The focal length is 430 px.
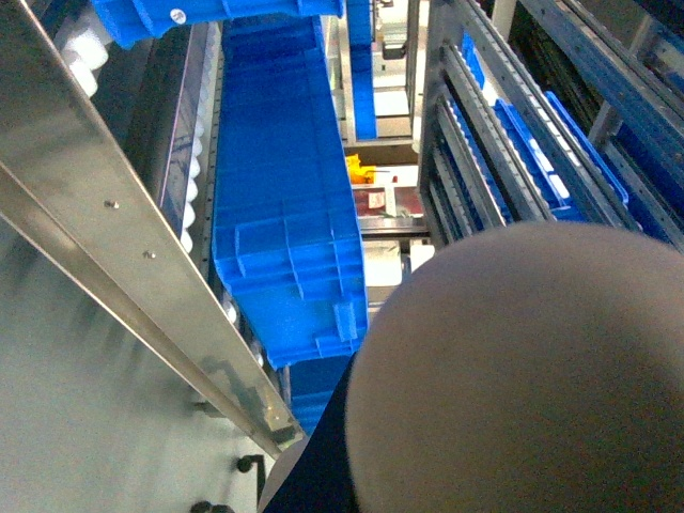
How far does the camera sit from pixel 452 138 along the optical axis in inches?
49.42

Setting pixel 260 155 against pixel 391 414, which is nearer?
pixel 391 414

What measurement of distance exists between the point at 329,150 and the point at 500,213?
687 mm

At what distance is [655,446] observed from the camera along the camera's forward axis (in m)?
0.057

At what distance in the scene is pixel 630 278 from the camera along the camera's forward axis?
0.221ft

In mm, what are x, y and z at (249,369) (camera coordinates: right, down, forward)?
(-128, 125, 532)

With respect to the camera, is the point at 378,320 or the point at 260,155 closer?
the point at 378,320

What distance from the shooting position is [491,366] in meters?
0.065

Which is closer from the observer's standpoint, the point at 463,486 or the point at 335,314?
the point at 463,486

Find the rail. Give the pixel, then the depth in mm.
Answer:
(129,268), 338 mm

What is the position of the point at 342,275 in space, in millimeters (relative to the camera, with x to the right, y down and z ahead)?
(-12, 8, 485)

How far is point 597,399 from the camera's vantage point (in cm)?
6.0

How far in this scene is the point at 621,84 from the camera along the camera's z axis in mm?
544

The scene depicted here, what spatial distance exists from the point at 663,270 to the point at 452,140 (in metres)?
1.267

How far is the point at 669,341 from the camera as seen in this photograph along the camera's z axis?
0.061 metres

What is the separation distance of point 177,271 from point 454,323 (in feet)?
1.069

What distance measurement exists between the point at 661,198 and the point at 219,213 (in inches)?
47.62

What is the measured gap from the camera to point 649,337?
0.062 m
